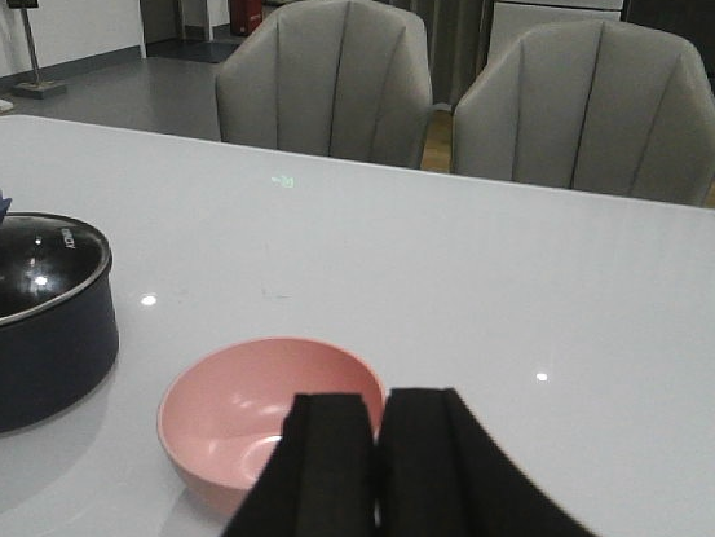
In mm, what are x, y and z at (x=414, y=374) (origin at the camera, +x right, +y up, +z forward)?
(45, -84, 504)

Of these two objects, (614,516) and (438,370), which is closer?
(614,516)

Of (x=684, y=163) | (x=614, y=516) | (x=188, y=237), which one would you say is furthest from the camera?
(x=684, y=163)

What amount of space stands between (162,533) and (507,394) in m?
0.260

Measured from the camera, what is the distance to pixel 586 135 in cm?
118.5

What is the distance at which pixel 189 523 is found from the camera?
1.239 ft

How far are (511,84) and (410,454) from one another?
117.4 cm

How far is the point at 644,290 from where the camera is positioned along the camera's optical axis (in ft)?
2.047

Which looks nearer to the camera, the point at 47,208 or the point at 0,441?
the point at 0,441

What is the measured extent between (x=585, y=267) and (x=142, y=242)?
0.469m

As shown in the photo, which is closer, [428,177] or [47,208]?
[47,208]

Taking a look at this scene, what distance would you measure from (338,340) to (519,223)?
320 mm

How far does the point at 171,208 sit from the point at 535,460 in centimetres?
52.5

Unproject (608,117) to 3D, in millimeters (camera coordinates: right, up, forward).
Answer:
(454, 274, 1155)

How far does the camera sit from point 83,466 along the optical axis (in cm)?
41.5

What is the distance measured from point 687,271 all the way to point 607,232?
10.3 cm

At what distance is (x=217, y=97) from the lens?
4.288 feet

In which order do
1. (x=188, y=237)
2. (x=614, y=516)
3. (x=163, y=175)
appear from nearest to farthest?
1. (x=614, y=516)
2. (x=188, y=237)
3. (x=163, y=175)

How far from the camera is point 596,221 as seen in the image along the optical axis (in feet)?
2.493

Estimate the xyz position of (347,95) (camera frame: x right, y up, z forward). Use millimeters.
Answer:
(-22, 362, 1330)

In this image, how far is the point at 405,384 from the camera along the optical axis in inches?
19.37

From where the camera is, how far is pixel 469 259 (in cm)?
67.4

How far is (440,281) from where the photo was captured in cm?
63.2
